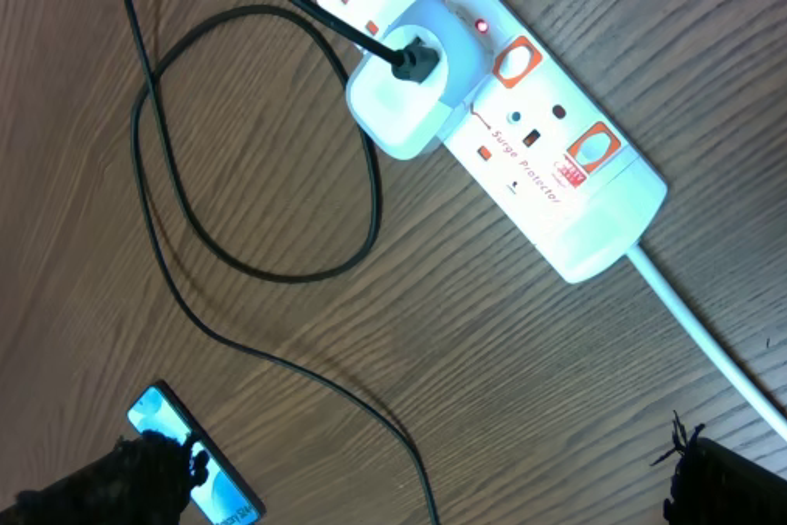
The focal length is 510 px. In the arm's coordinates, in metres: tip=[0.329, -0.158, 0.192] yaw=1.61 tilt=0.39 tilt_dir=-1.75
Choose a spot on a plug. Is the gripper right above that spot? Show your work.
Plug: pixel (421, 59)
Spot straight below the gripper: (570, 237)
Error right in the picture ≈ -0.060 m
Error up in the picture ≈ 0.078 m
Picture right, in the arm's axes = (cos(yaw), sin(yaw)) = (cos(1.61), sin(1.61)) = (-0.039, 0.999)
Picture up, in the arm's axes = (-sin(yaw), cos(yaw)) = (-0.999, -0.039)
Move = error right × picture right + error up × picture up = -0.060 × (-0.039, 0.999) + 0.078 × (-0.999, -0.039) = (-0.076, -0.063) m
Target = tip + move = (0.329, -0.158) + (-0.076, -0.063) = (0.253, -0.221) m
Length of the move = √((-0.076)² + (-0.063)²) = 0.099 m
Lined up (within 0.02 m)? 0.099 ≥ 0.02, so no
